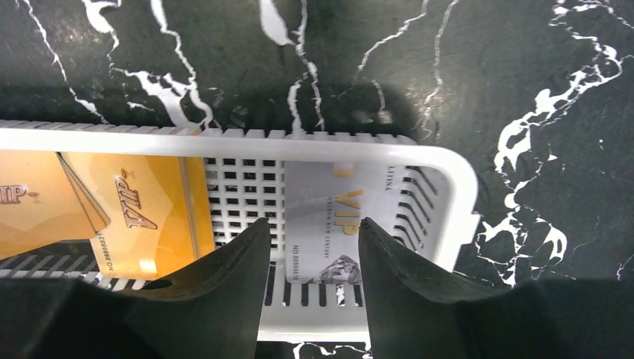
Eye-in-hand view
distance from camera to the spot at (344, 172)? Answer in a sentence. That's 6 inches.
Camera-to-spot at (202, 43) range? Tell me briefly. Somewhere near 5 inches.
Distance of the spot at (501, 99) from the lens? Answer in a sentence. It's about 6 inches away.
Tell me how far into the scene the spot at (76, 251) sits, measured from the camera. Answer in a sentence. It's 7 inches away.
